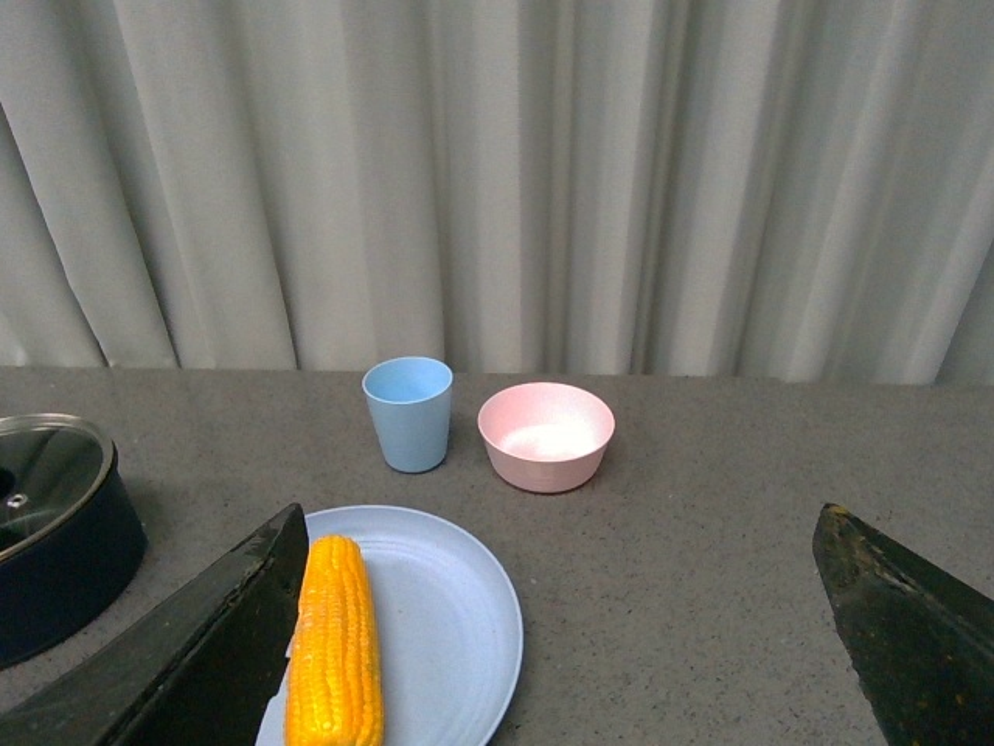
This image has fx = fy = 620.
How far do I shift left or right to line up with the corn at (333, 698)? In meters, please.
For the corn at (333, 698): 0.093 m left.
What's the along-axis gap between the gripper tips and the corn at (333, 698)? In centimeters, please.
11.5 cm more.
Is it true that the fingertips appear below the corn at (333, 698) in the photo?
No.
